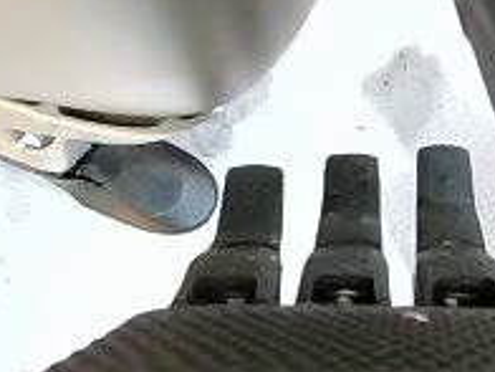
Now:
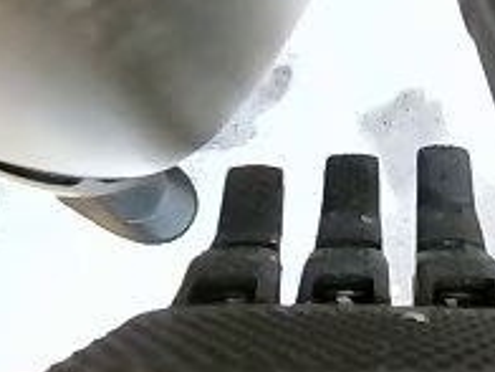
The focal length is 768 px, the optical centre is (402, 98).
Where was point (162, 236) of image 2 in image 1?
[185, 225]
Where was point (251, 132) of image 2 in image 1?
[258, 112]
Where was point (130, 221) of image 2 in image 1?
[155, 215]
